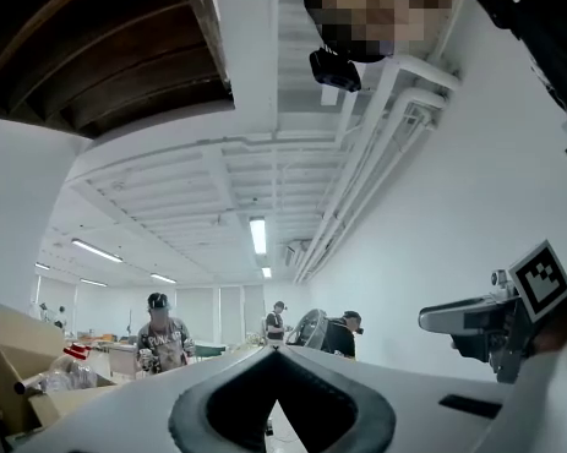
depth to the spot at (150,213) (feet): 8
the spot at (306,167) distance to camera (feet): 7
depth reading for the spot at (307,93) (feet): 4
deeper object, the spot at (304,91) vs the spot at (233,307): spot at (233,307)
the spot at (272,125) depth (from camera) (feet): 4
